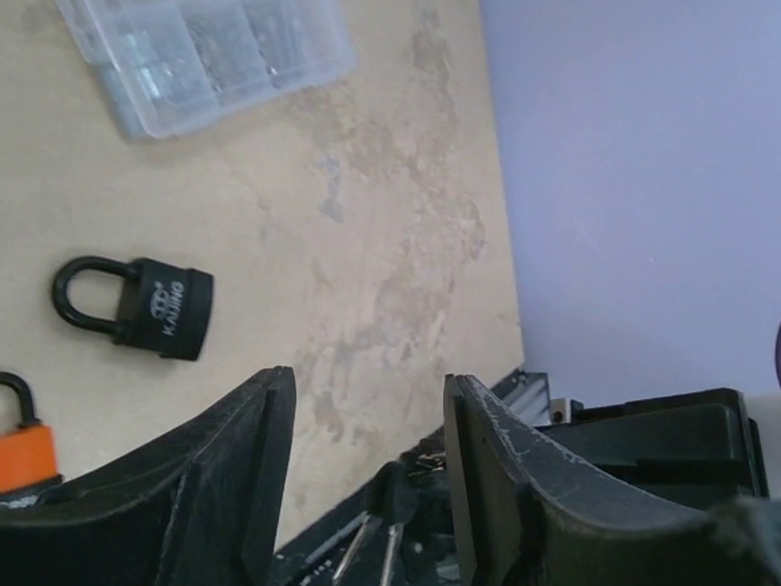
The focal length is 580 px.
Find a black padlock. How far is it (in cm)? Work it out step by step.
Pixel: (159, 323)
Opposite edges: (54, 284), (209, 320)
Apparent size = sqrt((209 - 54)^2 + (320 - 284)^2) = 159 px
Real size ≈ 8.6 cm
Depth = focal length * real size / apparent size = 580 * 8.6 / 159 = 31.4 cm
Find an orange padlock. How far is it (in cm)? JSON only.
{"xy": [2, 466], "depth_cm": 26.8}
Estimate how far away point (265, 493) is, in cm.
11.2
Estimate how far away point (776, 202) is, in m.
0.64
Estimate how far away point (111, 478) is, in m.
0.08
